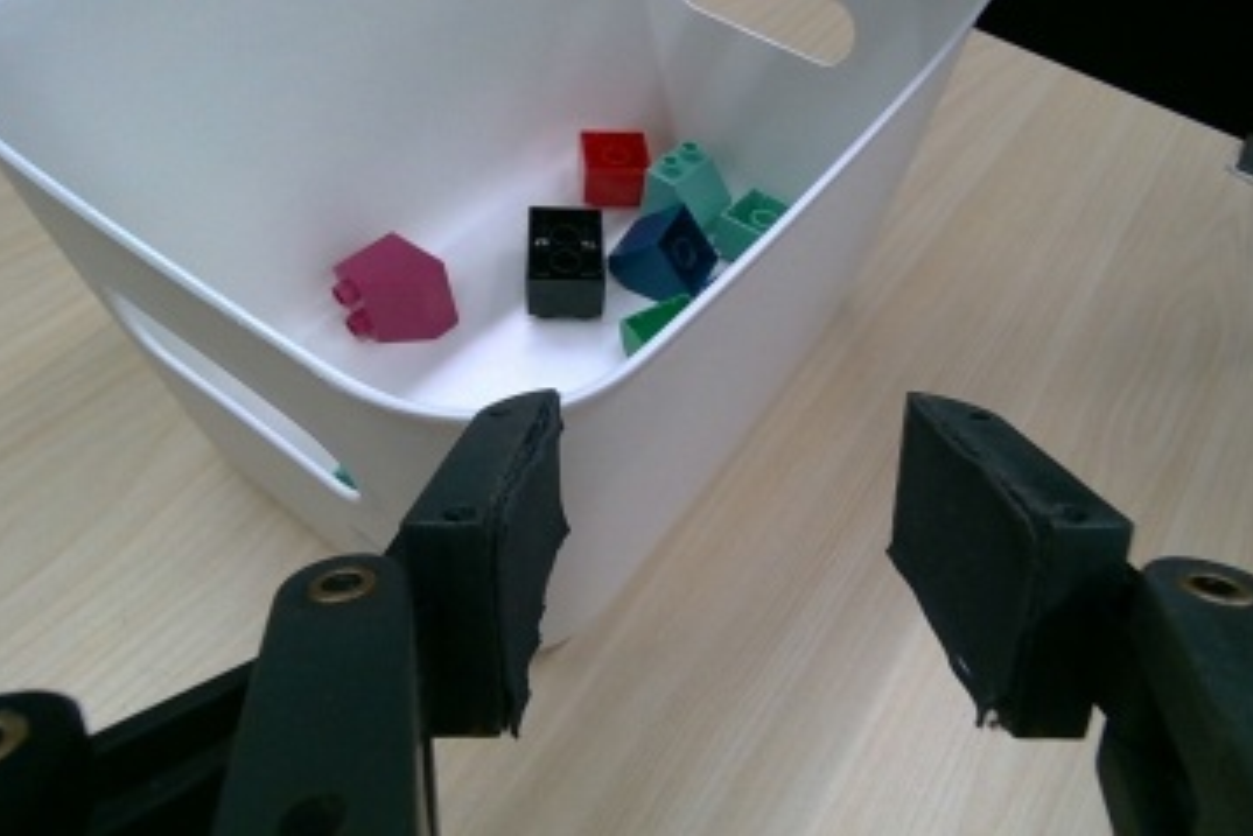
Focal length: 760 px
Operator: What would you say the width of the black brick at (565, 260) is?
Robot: ~0.032 m
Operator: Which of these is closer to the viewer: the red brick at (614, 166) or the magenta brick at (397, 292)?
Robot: the magenta brick
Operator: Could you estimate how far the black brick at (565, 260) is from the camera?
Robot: ~0.317 m
